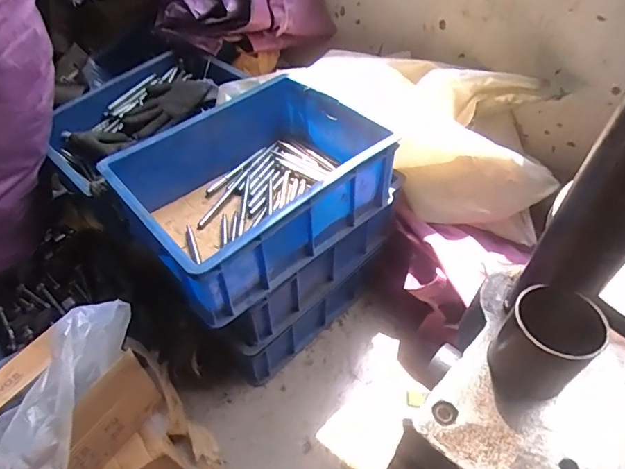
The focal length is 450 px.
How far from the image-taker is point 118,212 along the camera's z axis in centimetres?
77.0

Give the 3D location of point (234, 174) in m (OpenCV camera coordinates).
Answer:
(-0.148, -0.113, 0.841)

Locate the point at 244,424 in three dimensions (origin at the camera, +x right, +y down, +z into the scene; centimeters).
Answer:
(-12.8, 35.5, 83.9)

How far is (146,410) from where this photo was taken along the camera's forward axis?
0.707m

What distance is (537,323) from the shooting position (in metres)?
0.387

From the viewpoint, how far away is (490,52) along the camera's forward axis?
971mm

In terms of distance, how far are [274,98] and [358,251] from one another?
0.331 meters

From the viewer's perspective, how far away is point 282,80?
845mm

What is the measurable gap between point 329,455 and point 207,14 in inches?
34.77

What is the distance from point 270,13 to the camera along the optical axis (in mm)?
920

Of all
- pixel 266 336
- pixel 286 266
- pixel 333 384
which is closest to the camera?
pixel 286 266

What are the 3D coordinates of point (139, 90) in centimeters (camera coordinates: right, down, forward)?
(-36.6, -30.4, 93.2)

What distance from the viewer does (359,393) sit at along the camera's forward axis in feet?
2.846

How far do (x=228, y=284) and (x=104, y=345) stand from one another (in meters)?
0.200

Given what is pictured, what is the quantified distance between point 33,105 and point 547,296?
2.361 ft

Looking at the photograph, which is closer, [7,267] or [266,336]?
[266,336]

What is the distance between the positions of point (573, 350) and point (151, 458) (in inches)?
24.31

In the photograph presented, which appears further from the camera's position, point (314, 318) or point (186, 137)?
point (314, 318)

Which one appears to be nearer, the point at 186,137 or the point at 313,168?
the point at 186,137

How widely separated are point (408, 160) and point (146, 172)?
0.462 meters

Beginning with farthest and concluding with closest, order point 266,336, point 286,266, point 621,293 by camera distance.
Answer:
point 266,336 → point 286,266 → point 621,293

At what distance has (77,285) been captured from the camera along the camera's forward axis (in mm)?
933

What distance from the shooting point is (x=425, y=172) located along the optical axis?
848mm
